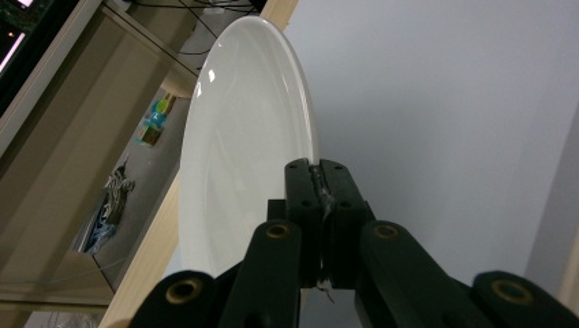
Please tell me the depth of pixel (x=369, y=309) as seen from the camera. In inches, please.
2.7 inches
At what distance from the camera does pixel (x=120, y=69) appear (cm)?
110.6 centimetres
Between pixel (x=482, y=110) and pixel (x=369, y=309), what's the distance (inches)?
5.9 inches
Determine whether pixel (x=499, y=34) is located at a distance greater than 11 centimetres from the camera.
yes
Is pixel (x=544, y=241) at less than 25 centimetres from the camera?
yes
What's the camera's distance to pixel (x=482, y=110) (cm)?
16.6 centimetres
